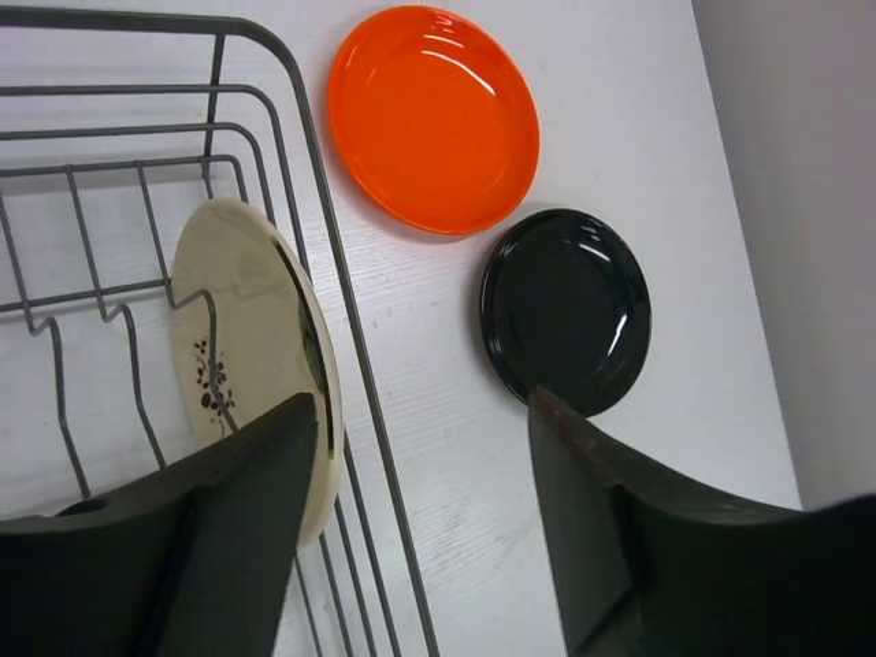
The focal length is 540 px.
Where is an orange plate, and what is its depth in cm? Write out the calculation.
Pixel: (433, 119)
Endpoints: (349, 35), (516, 203)
Span in pixels = sqrt((516 - 349)^2 + (203 - 35)^2) = 237 px
Physical span ≈ 15.0 cm
Distance from the camera = focal length * physical span / span in pixels = 540 * 15.0 / 237 = 34.2 cm
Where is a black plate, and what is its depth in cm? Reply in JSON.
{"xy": [564, 290], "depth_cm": 39.8}
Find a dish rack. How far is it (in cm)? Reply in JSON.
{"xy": [41, 163], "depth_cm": 27.0}
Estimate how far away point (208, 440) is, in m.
0.286
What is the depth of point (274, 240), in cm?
18.7
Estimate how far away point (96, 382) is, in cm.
27.3
